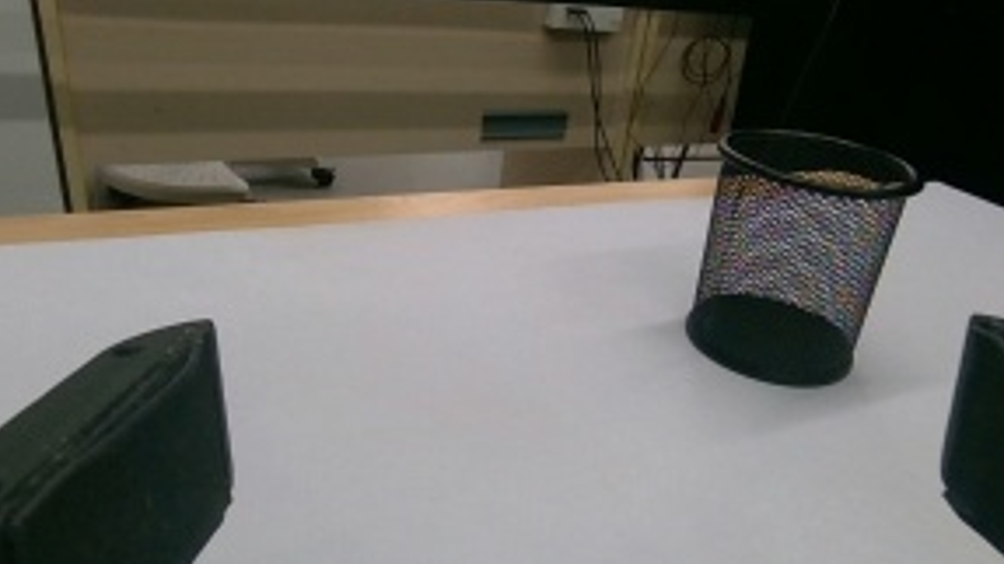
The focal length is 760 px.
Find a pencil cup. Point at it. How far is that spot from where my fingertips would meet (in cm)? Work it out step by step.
Where the fingertips would meet: at (569, 351), depth: about 11.4 cm
Pencil cup: at (809, 194), depth: about 31.3 cm
Forward = object depth - fingertip depth = 31.3 - 11.4 = 19.9 cm
Right of the fingertips: about 11.6 cm
Down from the fingertips: about -5.2 cm
Straight-line distance = sqrt(forward^2 + right^2 + down^2) = sqrt(19.9^2 + 11.6^2 + (-5.2)^2) = 23.6 cm
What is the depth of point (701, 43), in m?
1.734
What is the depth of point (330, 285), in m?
0.395
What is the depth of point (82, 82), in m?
1.263
